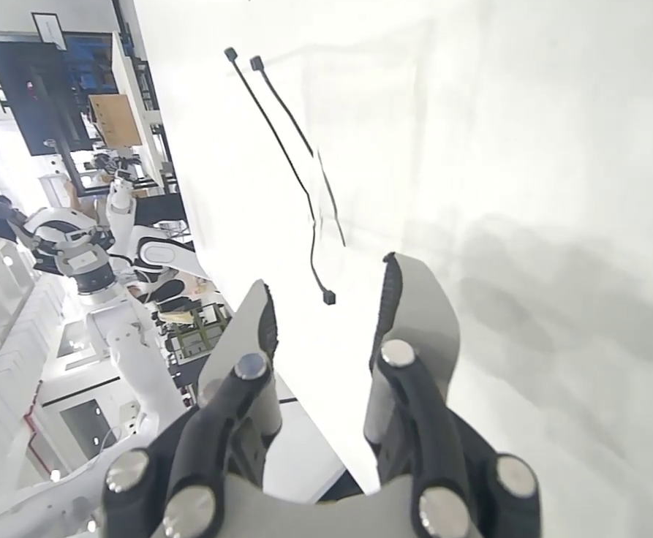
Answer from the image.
estimated 3D distance, the surface at <153, 1> to the surface at <215, 148>:
23.5cm
more remote of the surface at <215, 148> and the surface at <144, 23>:
the surface at <144, 23>
the surface at <153, 1> distance from lens:
45.1cm
